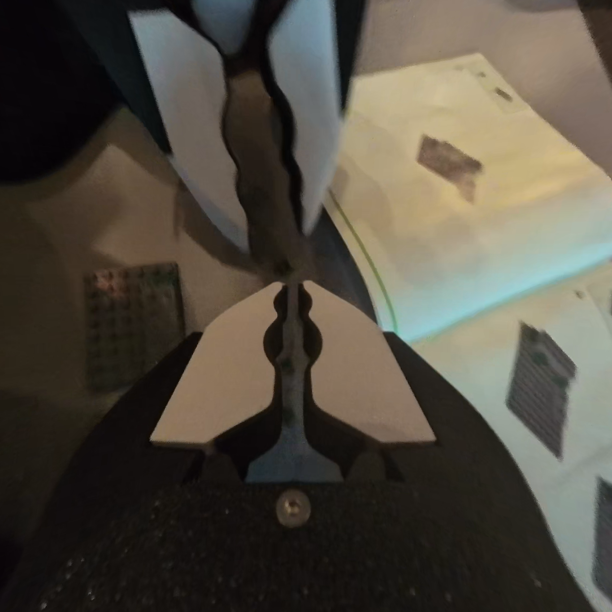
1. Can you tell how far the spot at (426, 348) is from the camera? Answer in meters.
0.173 m.
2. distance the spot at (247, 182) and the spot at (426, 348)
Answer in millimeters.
151 mm.
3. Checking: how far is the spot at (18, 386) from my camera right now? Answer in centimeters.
14.0 cm.
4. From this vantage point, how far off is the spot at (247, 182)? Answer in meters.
0.184 m.
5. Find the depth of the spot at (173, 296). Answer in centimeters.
15.0 cm.
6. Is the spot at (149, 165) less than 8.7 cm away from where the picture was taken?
No.
